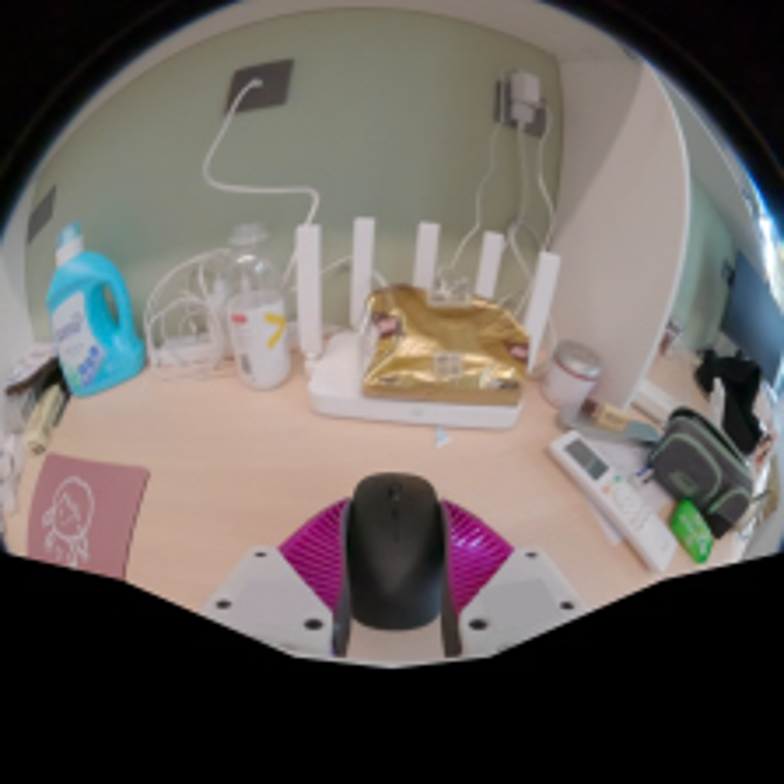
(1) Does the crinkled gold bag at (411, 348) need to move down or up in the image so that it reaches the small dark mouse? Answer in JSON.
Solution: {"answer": "down"}
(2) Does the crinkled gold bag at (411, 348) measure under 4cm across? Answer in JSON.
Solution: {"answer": false}
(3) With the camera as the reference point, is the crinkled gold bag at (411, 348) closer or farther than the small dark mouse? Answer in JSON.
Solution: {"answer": "farther"}
